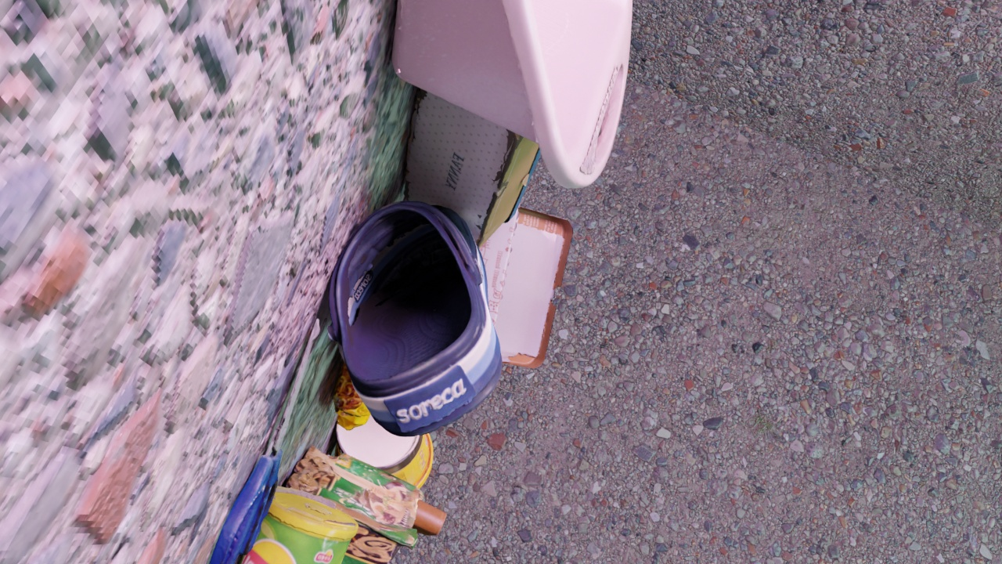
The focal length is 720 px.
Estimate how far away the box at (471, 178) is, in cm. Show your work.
Edge pixels: (411, 127), (528, 182)
Actual size: about 9.8 cm
Size in the image = sqrt((528 - 411)^2 + (182 - 127)^2) = 129 px
Depth = focal length * actual size / size in the image = 720 * 9.8 / 129 = 54.7 cm
